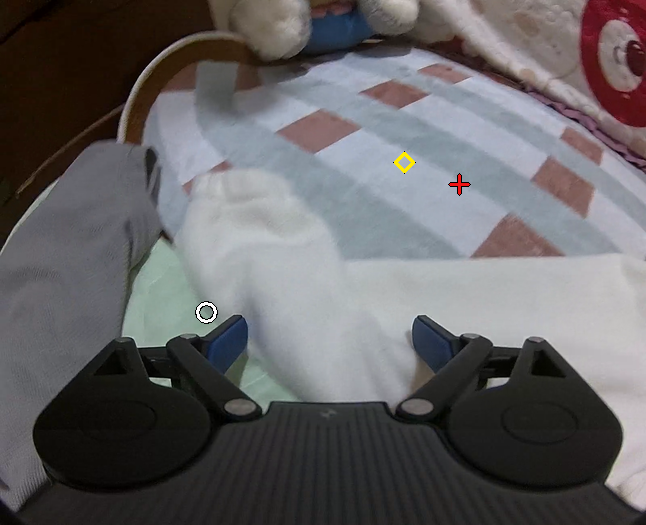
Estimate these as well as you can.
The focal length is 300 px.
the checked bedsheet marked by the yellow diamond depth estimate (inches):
10.6
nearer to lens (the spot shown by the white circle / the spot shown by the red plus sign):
spot shown by the white circle
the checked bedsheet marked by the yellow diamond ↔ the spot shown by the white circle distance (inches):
8.4
